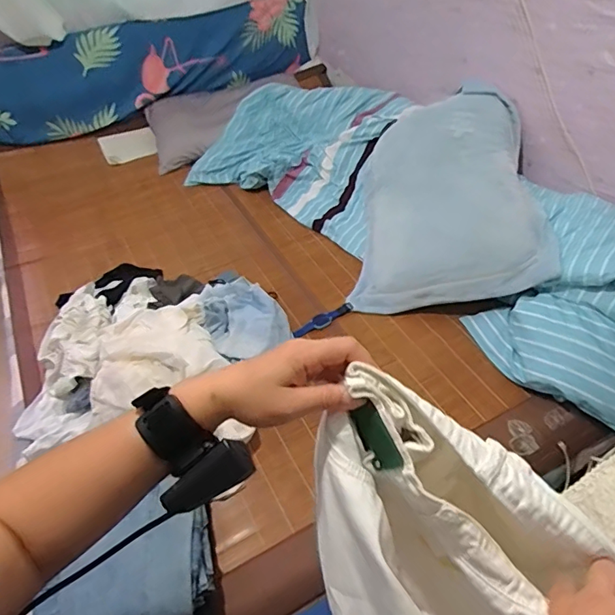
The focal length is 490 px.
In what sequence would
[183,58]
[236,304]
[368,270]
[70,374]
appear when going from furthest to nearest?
1. [183,58]
2. [368,270]
3. [236,304]
4. [70,374]

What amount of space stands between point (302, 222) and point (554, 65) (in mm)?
795

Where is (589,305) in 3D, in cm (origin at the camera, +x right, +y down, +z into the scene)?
(60.9, -0.5, 106.0)

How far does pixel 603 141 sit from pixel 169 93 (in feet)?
4.949

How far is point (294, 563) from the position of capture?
2.912ft

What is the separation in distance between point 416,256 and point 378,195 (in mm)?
250

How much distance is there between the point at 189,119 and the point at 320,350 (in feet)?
5.903

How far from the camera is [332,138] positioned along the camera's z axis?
1652 mm

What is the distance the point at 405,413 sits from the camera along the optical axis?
366 mm

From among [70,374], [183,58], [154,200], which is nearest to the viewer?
[70,374]

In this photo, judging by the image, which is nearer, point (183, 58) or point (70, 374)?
point (70, 374)

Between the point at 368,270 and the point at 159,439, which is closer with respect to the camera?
the point at 159,439

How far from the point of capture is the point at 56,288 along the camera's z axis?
4.465 feet

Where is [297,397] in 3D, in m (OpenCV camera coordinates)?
(-0.007, 0.067, 0.363)

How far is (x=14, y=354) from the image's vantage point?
46.84 inches

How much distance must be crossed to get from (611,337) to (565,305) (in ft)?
0.374

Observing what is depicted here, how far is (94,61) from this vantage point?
1723 millimetres

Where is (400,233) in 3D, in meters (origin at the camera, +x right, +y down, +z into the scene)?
(0.252, -0.201, 1.330)

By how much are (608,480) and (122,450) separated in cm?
60.8

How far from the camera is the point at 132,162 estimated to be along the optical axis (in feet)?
5.975

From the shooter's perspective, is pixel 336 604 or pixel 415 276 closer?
pixel 336 604

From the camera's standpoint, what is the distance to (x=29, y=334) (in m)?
1.230
